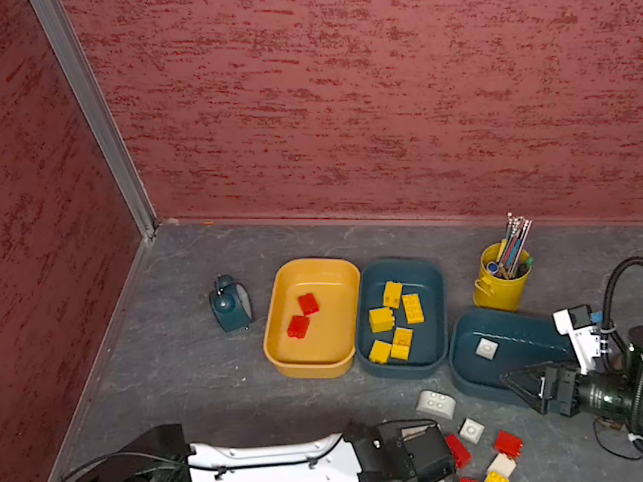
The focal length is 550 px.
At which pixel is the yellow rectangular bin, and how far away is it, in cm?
(312, 317), 107.9 cm
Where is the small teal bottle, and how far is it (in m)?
(232, 300), 1.006 m
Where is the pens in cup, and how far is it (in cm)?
(518, 229), 101.0 cm
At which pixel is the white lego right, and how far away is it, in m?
(503, 464), 0.885 m
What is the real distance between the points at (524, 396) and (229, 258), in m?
0.722
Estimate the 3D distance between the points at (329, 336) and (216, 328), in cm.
21.6
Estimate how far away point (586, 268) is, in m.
1.176
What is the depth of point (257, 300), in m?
1.101
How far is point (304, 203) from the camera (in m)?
1.246
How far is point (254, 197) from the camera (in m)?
1.236
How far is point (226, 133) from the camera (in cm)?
109.5
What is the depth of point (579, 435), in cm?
92.9
